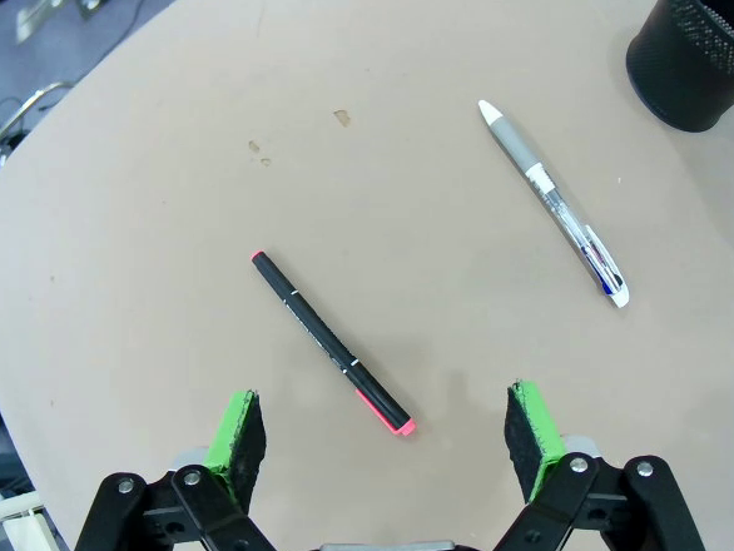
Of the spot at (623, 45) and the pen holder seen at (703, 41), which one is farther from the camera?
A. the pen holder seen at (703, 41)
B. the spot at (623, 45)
B
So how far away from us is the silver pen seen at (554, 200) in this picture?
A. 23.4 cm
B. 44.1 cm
A
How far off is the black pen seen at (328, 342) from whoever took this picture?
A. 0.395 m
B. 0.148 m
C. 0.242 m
C
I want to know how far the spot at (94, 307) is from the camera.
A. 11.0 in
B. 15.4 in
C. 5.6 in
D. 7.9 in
A
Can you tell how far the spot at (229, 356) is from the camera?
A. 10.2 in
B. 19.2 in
A
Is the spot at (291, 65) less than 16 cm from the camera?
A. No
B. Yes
A
